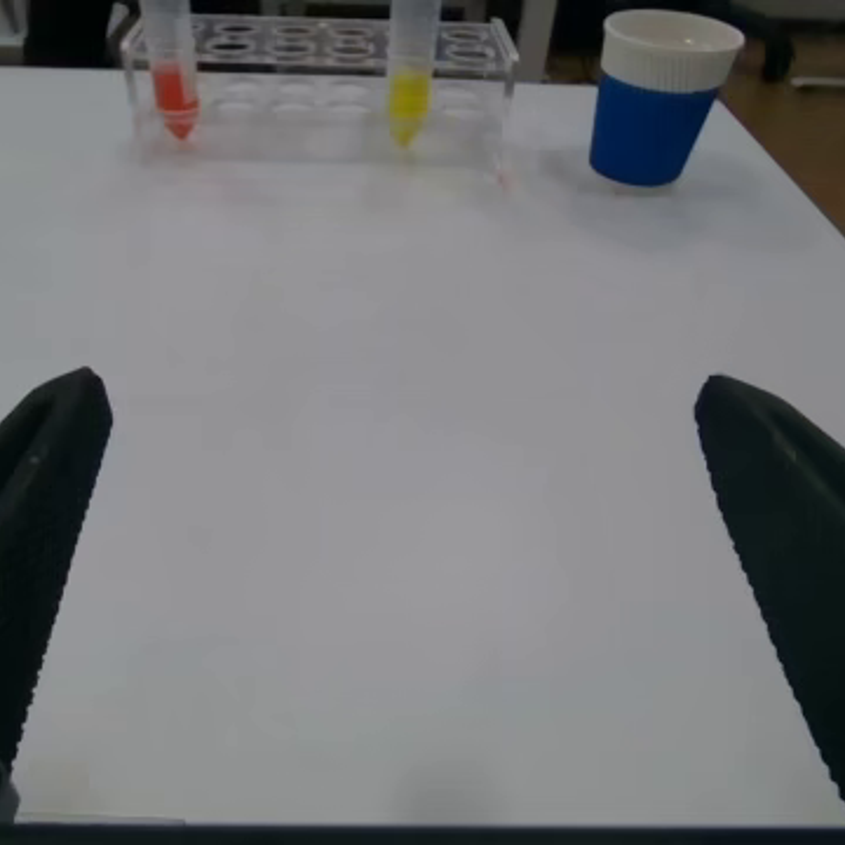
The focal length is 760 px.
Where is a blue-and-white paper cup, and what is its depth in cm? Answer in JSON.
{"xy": [667, 48], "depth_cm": 41.7}
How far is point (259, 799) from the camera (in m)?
0.213
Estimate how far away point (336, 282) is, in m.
0.404
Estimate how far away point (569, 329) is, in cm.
37.8
